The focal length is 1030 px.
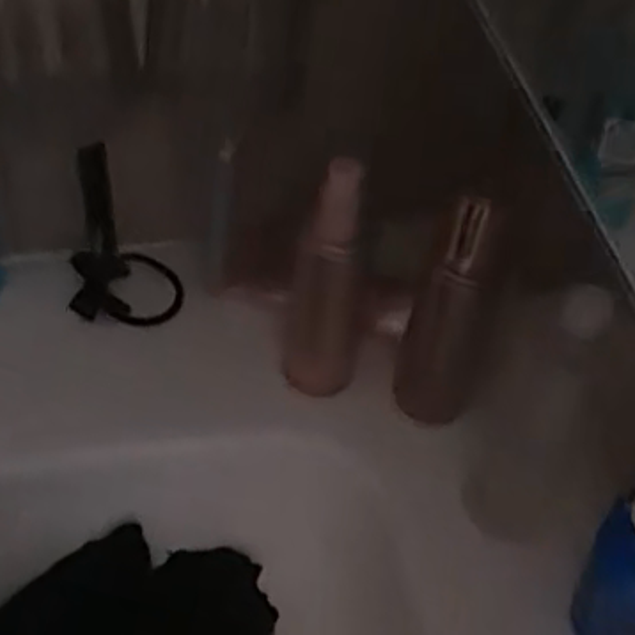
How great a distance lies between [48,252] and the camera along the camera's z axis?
2.172ft

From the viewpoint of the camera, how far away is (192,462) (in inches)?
23.35

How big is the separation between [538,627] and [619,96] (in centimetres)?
29.1

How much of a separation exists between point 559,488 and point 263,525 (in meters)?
0.177

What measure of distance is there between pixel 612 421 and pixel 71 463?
299mm

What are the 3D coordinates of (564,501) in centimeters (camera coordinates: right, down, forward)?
(12.3, 9.1, 52.2)

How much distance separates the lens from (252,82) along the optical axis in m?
0.495

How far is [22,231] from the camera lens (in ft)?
2.080

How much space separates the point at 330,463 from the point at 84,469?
5.58 inches

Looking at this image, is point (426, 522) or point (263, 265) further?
point (263, 265)

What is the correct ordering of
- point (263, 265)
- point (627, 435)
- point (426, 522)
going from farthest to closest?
point (263, 265), point (426, 522), point (627, 435)

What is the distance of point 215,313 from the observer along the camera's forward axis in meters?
0.639

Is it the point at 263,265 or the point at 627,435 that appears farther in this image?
the point at 263,265

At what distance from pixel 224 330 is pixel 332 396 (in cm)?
8.0

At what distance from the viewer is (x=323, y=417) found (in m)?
0.603

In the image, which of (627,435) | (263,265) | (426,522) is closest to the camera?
(627,435)

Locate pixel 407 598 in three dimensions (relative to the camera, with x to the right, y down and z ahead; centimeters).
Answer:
(5.0, 15.7, 58.2)

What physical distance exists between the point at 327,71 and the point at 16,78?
0.137 meters

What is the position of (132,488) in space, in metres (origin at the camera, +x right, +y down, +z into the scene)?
(-0.107, 0.099, 0.593)

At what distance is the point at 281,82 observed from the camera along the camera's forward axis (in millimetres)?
486

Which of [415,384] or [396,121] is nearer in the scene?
[396,121]

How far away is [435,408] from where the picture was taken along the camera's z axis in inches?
24.60

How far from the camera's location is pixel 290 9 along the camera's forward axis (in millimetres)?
422
